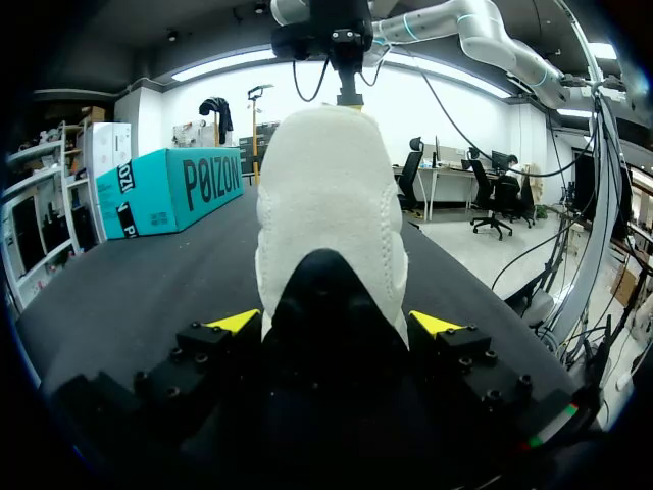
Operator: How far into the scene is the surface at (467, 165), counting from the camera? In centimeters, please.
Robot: 297 cm
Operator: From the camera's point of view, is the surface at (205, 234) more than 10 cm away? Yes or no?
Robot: Yes
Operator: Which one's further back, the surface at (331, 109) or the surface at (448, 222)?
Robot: The surface at (448, 222)
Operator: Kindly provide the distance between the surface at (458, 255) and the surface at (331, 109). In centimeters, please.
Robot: 214 cm
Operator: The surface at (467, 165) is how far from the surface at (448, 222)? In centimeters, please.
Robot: 120 cm
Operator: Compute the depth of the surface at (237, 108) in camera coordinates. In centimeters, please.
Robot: 264 cm
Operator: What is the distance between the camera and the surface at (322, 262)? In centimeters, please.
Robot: 7 cm
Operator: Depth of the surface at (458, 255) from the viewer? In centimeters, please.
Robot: 181 cm
